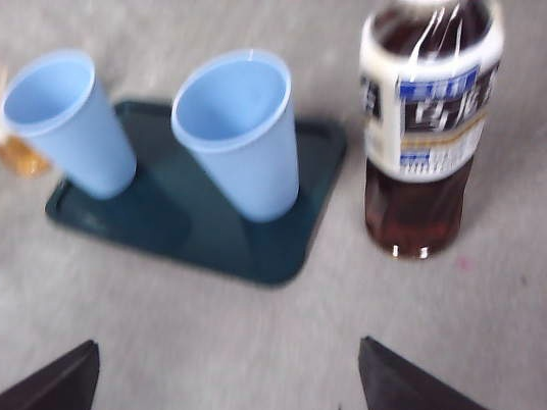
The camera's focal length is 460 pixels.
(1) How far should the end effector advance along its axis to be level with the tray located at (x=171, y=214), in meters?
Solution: Close to 0.292 m.
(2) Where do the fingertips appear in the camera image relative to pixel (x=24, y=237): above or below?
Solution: The fingertips appear below pixel (x=24, y=237) in the camera image.
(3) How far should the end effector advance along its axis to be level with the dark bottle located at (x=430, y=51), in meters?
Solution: Close to 0.104 m.
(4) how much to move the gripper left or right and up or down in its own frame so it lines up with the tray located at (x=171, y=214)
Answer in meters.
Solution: The alignment correction needed for the tray located at (x=171, y=214) in the end effector's frame is 0.051 m to the left and 0.054 m down.
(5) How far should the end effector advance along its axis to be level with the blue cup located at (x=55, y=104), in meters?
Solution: Close to 0.329 m.
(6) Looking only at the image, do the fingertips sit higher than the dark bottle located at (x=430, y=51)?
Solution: No.
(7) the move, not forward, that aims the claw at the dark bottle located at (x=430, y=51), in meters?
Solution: Approximately 0.083 m to the right and 0.077 m up.
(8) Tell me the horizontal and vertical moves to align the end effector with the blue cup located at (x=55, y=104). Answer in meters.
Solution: 0.156 m to the left and 0.038 m up.
